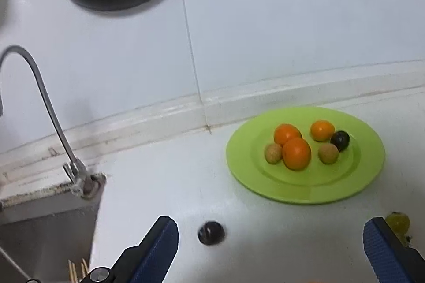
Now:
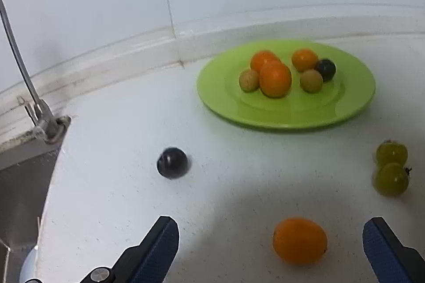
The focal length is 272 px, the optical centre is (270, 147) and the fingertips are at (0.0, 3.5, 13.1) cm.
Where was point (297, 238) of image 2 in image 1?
out of view
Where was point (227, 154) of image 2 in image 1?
[256, 224]
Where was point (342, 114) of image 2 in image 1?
[356, 186]
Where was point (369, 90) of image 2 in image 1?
[379, 159]
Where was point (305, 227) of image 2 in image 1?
out of view
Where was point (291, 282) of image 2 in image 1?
out of view
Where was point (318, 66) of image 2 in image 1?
[334, 138]
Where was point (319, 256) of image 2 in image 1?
out of view
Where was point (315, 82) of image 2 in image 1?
[331, 154]
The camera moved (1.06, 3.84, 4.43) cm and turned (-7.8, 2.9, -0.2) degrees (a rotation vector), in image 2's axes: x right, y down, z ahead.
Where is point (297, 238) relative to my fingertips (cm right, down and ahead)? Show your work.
Same point in image 1: out of view, so can't triangulate
Depth ≈ 16.2 cm
Right of the camera ≈ 1.7 cm
Down from the camera ≈ 5.7 cm
From the fingertips = (right, down, depth) − fingertips = (1.7, 5.7, 16.2) − (0.0, 3.5, 13.1) = (1.7, 2.2, 3.1) cm
Would closing now pinch that exact spot? no
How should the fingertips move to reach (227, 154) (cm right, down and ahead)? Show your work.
Same point in image 1: (256, 224)
Lens distortion: too large to triangulate
Depth ≈ 25.2 cm
Right of the camera = (x − centre x) × depth ÷ focal length = (227 − 270) × 25.2 ÷ 272 = -4.0 cm
Down from the camera = (y − centre y) × depth ÷ focal length = (154 − 147) × 25.2 ÷ 272 = 0.6 cm
From the fingertips = (right, down, depth) − fingertips = (-4.0, 0.6, 25.2) − (0.0, 3.5, 13.1) = (-4.0, -2.9, 12.1) cm
Would closing now pinch that exact spot? no
